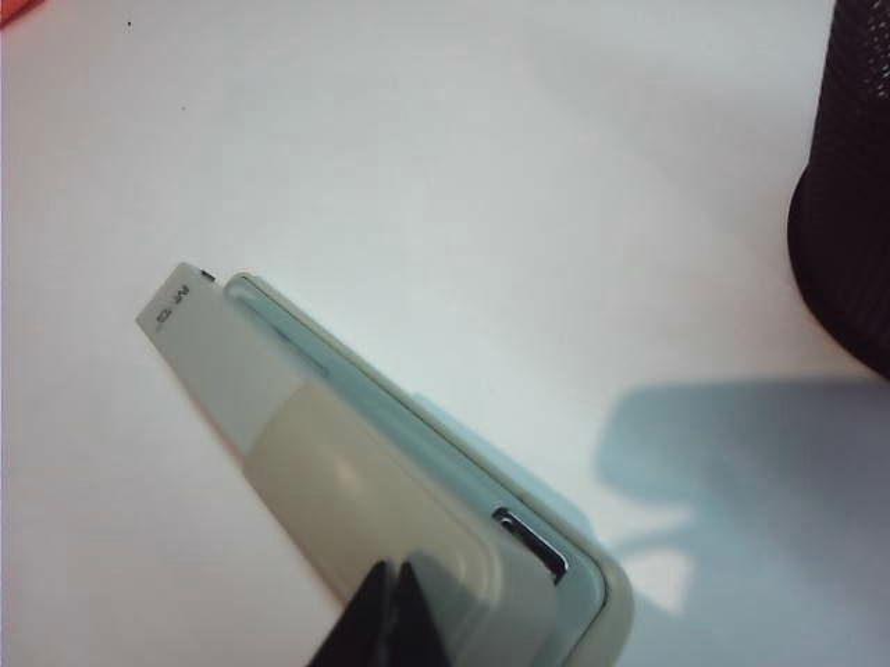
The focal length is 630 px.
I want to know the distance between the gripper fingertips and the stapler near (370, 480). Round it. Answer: 0.02 m
